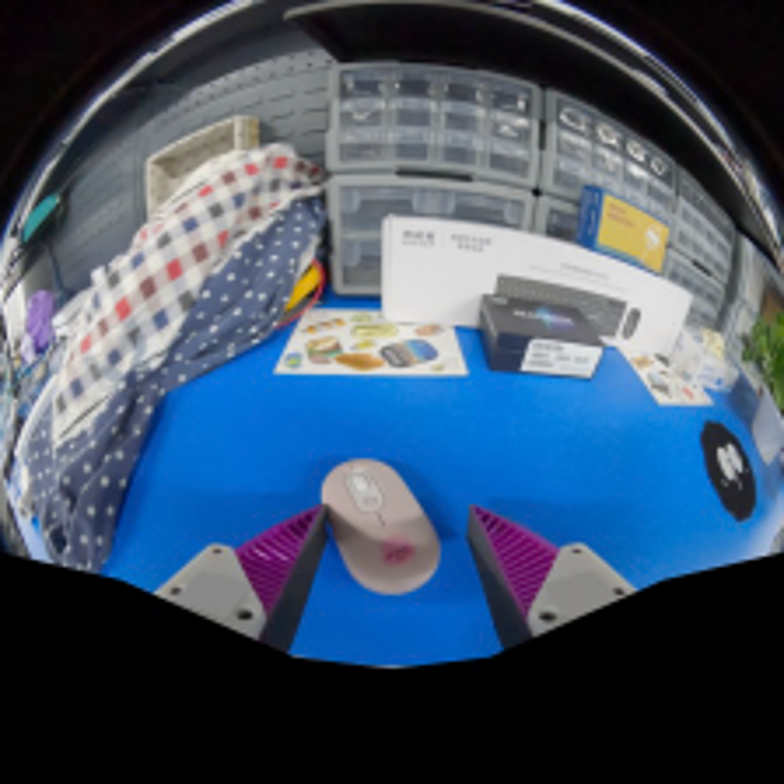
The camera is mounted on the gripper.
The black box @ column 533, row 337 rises 5.5 centimetres from the work surface.
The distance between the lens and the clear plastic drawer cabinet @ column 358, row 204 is 35.8 centimetres.
